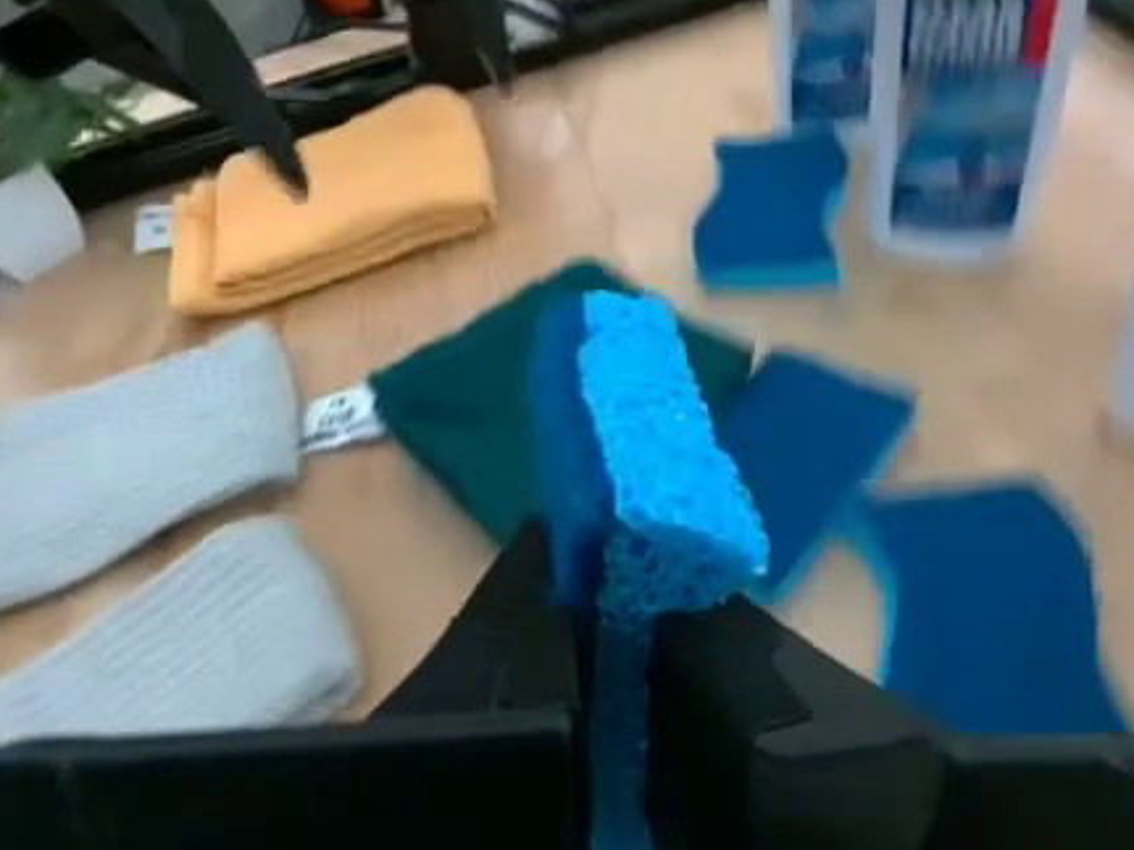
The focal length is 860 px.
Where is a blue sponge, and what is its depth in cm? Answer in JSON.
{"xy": [972, 551], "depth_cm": 27.6}
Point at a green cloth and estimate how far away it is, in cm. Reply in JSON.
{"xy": [456, 390], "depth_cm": 36.5}
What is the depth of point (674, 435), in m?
0.084
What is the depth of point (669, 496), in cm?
7.6
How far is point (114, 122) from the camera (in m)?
0.564
